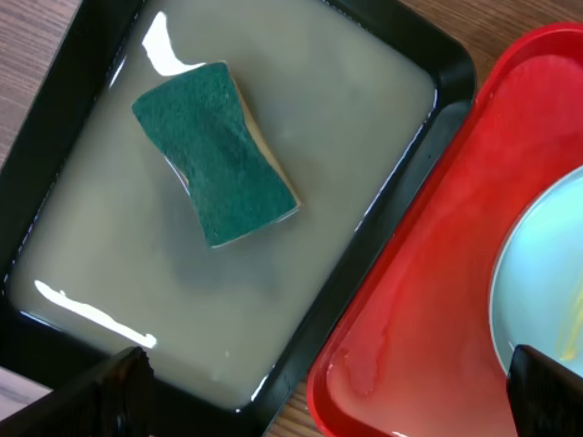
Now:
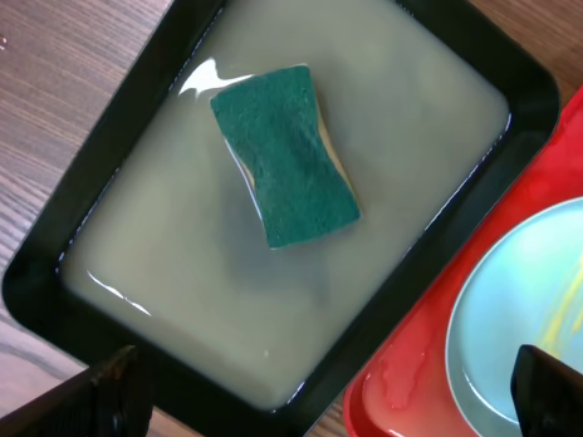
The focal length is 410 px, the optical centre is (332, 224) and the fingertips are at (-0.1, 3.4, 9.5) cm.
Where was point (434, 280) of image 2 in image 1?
[376, 260]
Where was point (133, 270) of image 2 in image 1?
[80, 283]
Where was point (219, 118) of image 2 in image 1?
[142, 122]
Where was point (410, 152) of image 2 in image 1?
[342, 138]
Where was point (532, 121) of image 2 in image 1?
[454, 95]
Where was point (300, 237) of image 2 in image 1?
[238, 233]
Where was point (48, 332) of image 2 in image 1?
out of view
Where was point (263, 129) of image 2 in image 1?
[187, 129]
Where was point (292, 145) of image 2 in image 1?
[218, 142]
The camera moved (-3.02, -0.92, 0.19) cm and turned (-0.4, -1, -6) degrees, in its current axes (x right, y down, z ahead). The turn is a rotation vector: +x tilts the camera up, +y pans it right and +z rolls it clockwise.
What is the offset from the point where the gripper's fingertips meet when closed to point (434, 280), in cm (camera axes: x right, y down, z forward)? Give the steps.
Match in image 1: (376, 260)
Lens distortion: small
Corrected for the turn = (376, 260) rotated by (0.4, 1, 6) degrees = (379, 262)
Shift in x = 379 - 434 = -55 px
Pixels from centre = 379 - 332 = 47 px
Depth = (focal length * move right - pixels from centre * move ahead) / shift = (410 * (-3.02) - 47 * 0.19) / (-55) = (-1238.2 - 8.93) / (-55) = -1247.13 / (-55) = 22.7 cm
Right of the camera = (x - centre x) * depth / focal length = (434 - 332) * 22.7 / 410 = 5.6 cm
Down from the camera = (y - centre y) * depth / focal length = (280 - 224) * 22.7 / 410 = 3.1 cm
Offset = (right, down, depth) - fingertips = (5.6, 3.1, 22.7) - (-0.1, 3.4, 9.5) = (5.7, -0.3, 13.2) cm
Between the fingers? no
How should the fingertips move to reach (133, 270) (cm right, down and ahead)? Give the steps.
Match in image 1: (80, 283)
Lens distortion: small
Corrected for the turn = (80, 283) rotated by (0.4, 1, 6) degrees = (85, 254)
Shift in x = 85 - 133 = -48 px
Pixels from centre = 85 - 332 = -247 px
Depth = (focal length * move right - pixels from centre * move ahead) / shift = (410 * (-3.02) - (-247) * 0.19) / (-48) = (-1238.2 - (-46.93)) / (-48) = -1191.27 / (-48) = 24.8 cm
Right of the camera = (x - centre x) * depth / focal length = (133 - 332) * 24.8 / 410 = -12.0 cm
Down from the camera = (y - centre y) * depth / focal length = (270 - 224) * 24.8 / 410 = 2.8 cm
Offset = (right, down, depth) - fingertips = (-12.0, 2.8, 24.8) - (-0.1, 3.4, 9.5) = (-11.9, -0.6, 15.3) cm
Between the fingers? no
